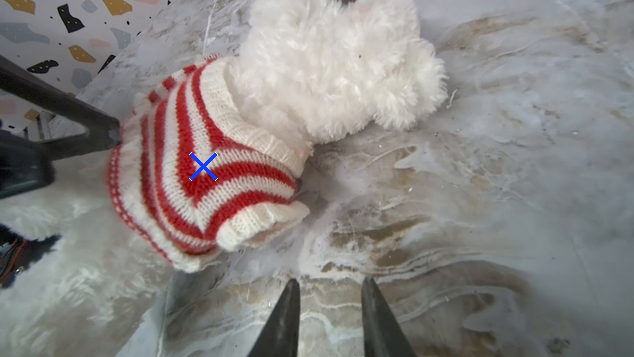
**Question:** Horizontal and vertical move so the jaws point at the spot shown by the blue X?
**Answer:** 61 mm to the left, 31 mm up

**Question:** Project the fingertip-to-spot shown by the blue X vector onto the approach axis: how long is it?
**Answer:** about 40 mm

